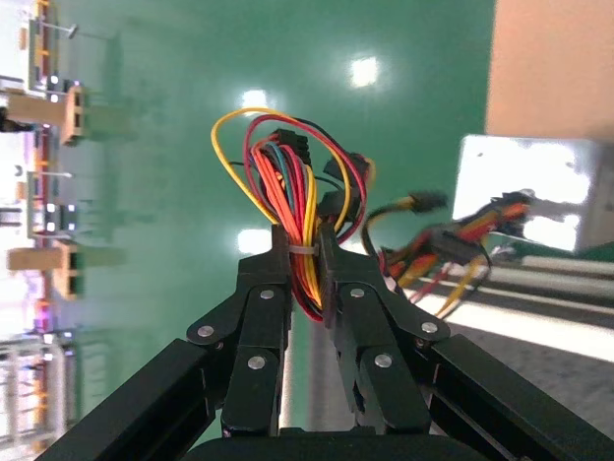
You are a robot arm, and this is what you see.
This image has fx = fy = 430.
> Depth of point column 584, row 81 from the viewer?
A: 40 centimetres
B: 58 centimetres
A
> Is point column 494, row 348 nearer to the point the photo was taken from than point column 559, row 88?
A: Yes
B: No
B
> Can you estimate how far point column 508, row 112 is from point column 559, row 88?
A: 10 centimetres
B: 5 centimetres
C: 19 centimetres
B
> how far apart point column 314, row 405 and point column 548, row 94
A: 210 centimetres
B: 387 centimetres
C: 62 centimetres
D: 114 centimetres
C
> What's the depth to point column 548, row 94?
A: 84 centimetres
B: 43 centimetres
B
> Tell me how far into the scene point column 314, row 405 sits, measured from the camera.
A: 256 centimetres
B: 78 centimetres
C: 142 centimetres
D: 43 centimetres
B
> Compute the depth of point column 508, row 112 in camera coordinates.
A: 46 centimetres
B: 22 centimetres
A
